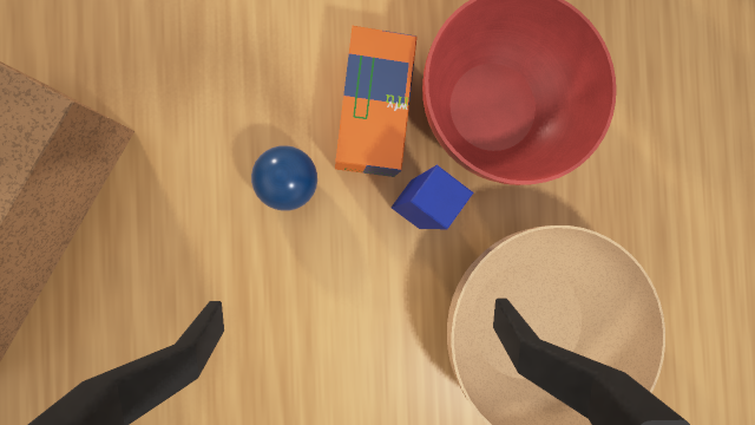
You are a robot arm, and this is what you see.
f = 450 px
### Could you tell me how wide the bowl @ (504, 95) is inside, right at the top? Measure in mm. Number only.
120

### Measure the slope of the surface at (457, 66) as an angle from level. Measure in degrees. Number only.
44

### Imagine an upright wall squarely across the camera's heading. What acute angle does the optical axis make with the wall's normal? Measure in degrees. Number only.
84

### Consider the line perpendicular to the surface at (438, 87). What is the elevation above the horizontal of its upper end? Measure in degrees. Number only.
39

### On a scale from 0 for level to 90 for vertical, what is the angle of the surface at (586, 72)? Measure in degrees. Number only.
71

